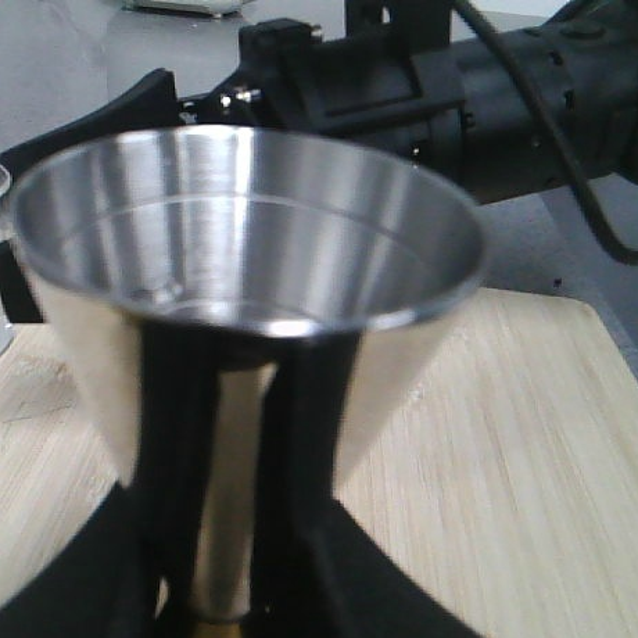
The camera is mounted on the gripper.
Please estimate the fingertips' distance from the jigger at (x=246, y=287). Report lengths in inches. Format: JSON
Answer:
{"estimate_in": 1.7}
